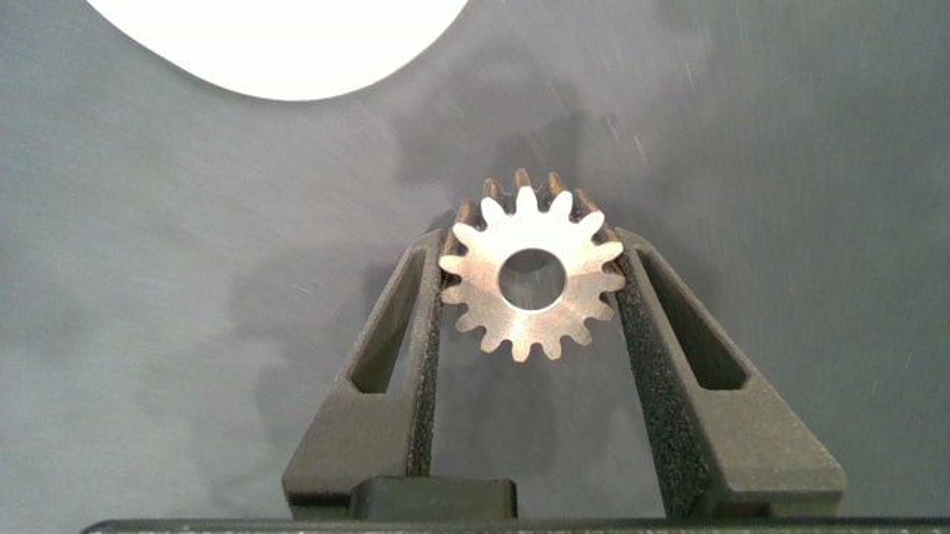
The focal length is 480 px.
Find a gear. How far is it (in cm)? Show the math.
Pixel: (582, 244)
Endpoints: (481, 325), (590, 201)
Size in pixels = sqrt((590 - 481)^2 + (325 - 201)^2) = 165 px
Actual size: about 3.6 cm
Distance = focal length * actual size / size in pixels = 480 * 3.6 / 165 = 10.5 cm
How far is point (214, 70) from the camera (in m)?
0.150
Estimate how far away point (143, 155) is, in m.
0.166
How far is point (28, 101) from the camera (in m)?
0.163
